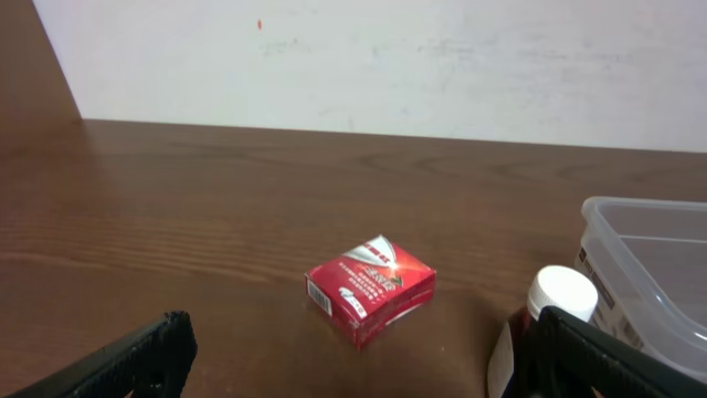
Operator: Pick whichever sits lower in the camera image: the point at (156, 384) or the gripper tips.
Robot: The point at (156, 384).
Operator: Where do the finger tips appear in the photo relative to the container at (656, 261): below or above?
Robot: Below.
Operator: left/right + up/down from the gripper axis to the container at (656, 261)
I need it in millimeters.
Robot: Right: 273 mm, down: 120 mm.
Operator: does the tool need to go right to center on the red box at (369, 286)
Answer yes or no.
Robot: Yes.
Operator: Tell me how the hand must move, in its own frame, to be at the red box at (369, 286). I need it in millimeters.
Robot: Right: 11 mm, down: 111 mm, forward: 150 mm.
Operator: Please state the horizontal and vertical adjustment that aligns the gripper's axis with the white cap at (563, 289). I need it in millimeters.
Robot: Right: 108 mm, down: 50 mm.
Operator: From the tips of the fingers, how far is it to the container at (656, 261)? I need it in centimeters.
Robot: 35.6 cm.
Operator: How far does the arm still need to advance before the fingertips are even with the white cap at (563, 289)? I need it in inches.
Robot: 2.9 in.
